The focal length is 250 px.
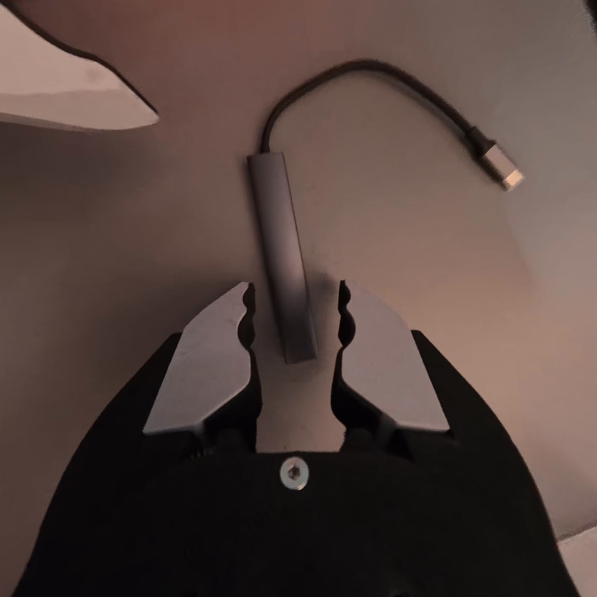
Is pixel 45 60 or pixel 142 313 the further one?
pixel 142 313

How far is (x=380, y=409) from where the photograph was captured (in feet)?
0.22

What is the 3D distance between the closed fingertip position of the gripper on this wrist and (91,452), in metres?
0.11

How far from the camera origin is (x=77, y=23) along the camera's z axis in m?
0.14

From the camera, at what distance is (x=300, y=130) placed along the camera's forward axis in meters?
0.15

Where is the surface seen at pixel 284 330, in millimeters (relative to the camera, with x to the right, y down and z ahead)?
(-8, 19, 147)

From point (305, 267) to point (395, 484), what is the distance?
0.12m

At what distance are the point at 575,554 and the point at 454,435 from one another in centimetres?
22.7

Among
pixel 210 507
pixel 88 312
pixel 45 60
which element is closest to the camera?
pixel 210 507

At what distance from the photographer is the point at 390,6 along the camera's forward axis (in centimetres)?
14.8

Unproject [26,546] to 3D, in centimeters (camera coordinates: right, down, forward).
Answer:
(-16.6, 15.2, 15.3)

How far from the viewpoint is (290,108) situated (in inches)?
5.82

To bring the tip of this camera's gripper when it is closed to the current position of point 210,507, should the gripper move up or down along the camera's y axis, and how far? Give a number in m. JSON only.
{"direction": "down", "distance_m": 0.045}

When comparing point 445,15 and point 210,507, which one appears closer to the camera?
point 210,507

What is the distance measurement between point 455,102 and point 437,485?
0.20m

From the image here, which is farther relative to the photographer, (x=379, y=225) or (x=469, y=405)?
(x=379, y=225)

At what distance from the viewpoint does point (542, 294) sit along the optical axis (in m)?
0.16

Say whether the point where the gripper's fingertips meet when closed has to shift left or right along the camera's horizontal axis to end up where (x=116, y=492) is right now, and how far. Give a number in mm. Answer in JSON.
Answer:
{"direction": "left", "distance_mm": 36}

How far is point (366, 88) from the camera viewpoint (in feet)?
0.49

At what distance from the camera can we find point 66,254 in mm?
145

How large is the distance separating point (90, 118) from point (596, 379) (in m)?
0.30

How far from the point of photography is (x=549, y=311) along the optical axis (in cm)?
16.5

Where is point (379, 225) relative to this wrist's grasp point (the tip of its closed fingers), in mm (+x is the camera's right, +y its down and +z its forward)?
(52, -38, 10)

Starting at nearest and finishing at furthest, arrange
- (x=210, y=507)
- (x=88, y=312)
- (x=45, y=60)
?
1. (x=210, y=507)
2. (x=45, y=60)
3. (x=88, y=312)

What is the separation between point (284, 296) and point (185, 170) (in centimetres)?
9.4

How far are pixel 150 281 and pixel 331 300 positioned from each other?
10.9 cm

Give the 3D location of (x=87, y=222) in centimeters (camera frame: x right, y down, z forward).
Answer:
(-12.2, -4.4, 14.4)
